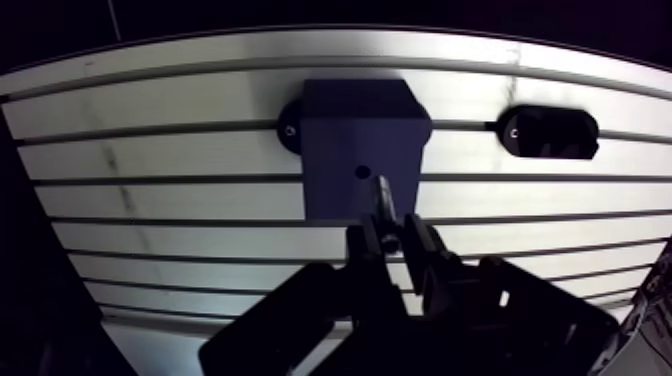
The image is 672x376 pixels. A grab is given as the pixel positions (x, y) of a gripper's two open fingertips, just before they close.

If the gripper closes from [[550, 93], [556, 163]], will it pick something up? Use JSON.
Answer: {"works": true}

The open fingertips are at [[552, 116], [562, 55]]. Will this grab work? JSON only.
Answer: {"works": false, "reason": "misses"}

